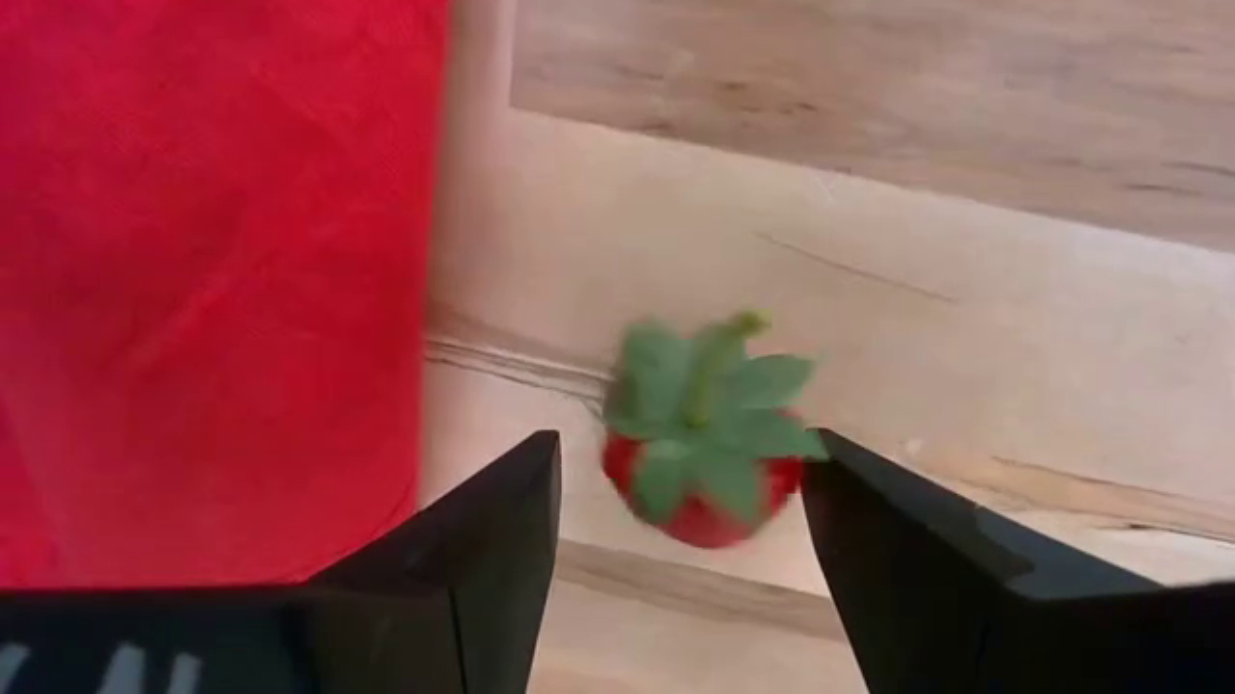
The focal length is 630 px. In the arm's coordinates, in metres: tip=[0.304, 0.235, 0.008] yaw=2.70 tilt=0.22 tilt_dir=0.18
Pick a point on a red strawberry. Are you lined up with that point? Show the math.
Red strawberry: at (703, 465)
Where the gripper would land: (690, 454)
Error right in the image ≈ 0.003 m
Error up in the image ≈ 0.001 m
Image right, in the arm's axes = (cos(yaw), sin(yaw)) = (cos(2.70), sin(2.70)) = (-0.904, 0.427)
Image up, in the arm's axes = (-sin(yaw), cos(yaw)) = (-0.427, -0.904)
Move = error right × image right + error up × image up = 0.003 × (-0.904, 0.427) + 0.001 × (-0.427, -0.904) = (-0.003, 0.000) m
Target = tip + move = (0.304, 0.235) + (-0.003, 0.000) = (0.301, 0.235) m
Distance to move = √((-0.003)² + 0.000²) = 0.003 m
Lined up (within 0.02 m)? 0.003 < 0.02, so yes
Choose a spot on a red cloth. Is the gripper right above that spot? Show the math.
Red cloth: at (213, 270)
Where the gripper would land: (690, 454)
Error right in the image ≈ -0.066 m
Error up in the image ≈ 0.036 m
Image right, in the arm's axes = (cos(yaw), sin(yaw)) = (cos(2.70), sin(2.70)) = (-0.904, 0.427)
Image up, in the arm's axes = (-sin(yaw), cos(yaw)) = (-0.427, -0.904)
Move = error right × image right + error up × image up = -0.066 × (-0.904, 0.427) + 0.036 × (-0.427, -0.904) = (0.044, -0.061) m
Target = tip + move = (0.304, 0.235) + (0.044, -0.061) = (0.348, 0.174) m
Distance to move = √(0.044² + (-0.061)²) = 0.075 m
Lined up (within 0.02 m)? 0.075 ≥ 0.02, so no
